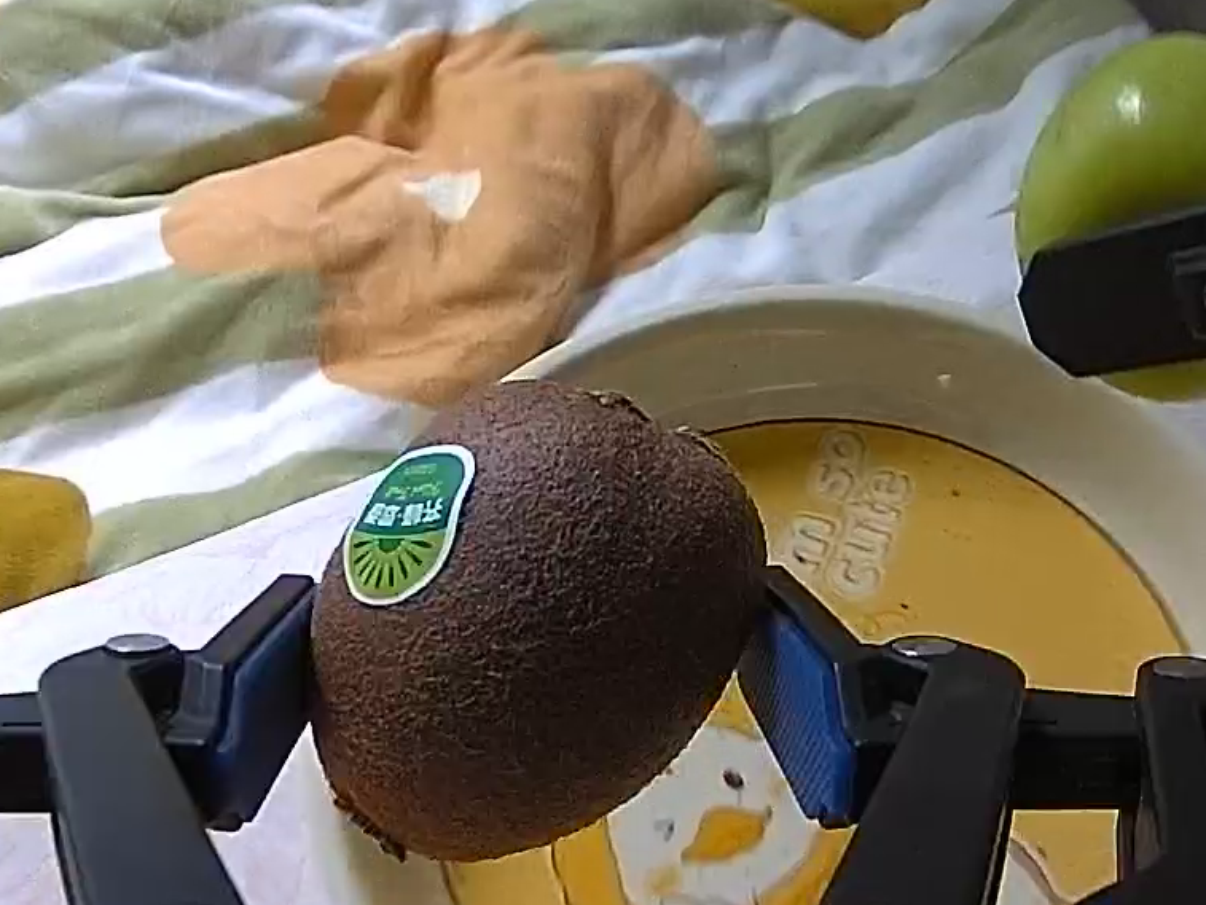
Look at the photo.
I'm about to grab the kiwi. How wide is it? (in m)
0.045 m

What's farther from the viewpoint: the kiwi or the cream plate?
The cream plate

